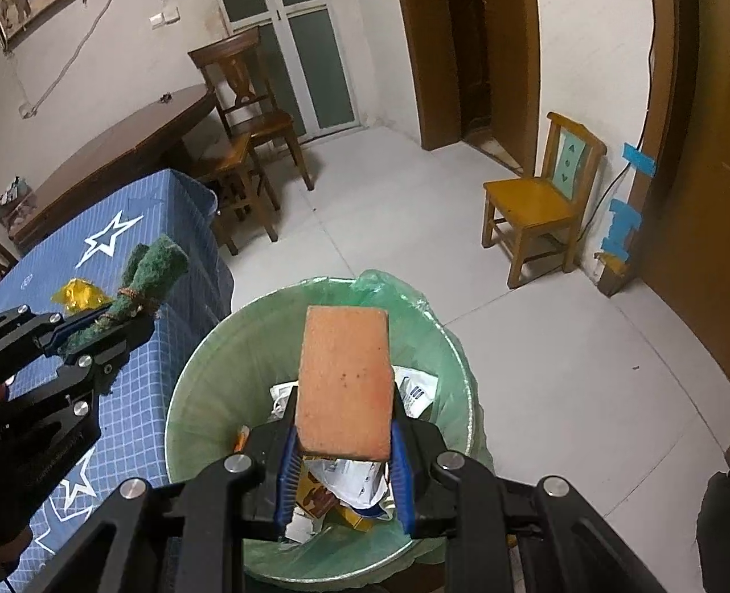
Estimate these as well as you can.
(1) How far does the camera sit from the orange sponge at (x=345, y=379)? Use a full sentence.
Solution: The estimated depth of the orange sponge at (x=345, y=379) from the camera is 0.10 meters.
(2) Please report the distance between the lens and pixel (x=203, y=241). Use a full sentence.
Solution: The distance between the lens and pixel (x=203, y=241) is 0.58 meters.
(3) Is pixel (x=234, y=140) farther from the camera than pixel (x=564, y=241), or is it the other way around? Use a full sentence.
Solution: In this photo, of pixel (x=234, y=140) and pixel (x=564, y=241), the more distant one is pixel (x=234, y=140).
(4) When you look at this picture and think about how far things are from the camera, which would you say is nearer, pixel (x=338, y=154) or pixel (x=603, y=256)? Use a full sentence.
Solution: Pixel (x=338, y=154) and pixel (x=603, y=256) differ in depth, and the closer of them is pixel (x=603, y=256).
(5) For this image, determine the depth of pixel (x=437, y=195). Use a full sentence.
Solution: The camera is separated from pixel (x=437, y=195) by 1.59 meters.
(6) How far away from the viewer does pixel (x=173, y=93) sit? Use a full sentence.
Solution: Seen from the camera, pixel (x=173, y=93) lies at a depth of 1.55 meters.
